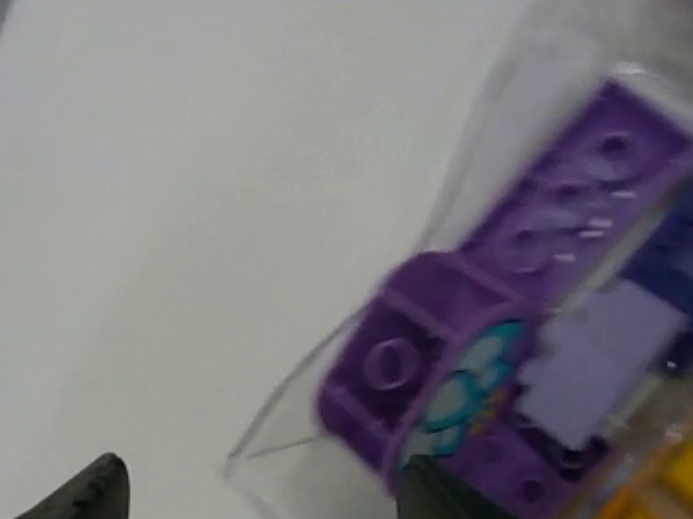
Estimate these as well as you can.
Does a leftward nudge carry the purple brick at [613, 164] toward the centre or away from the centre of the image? toward the centre
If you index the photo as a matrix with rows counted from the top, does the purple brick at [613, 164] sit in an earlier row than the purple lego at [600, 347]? yes
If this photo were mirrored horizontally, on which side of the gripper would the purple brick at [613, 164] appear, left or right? left
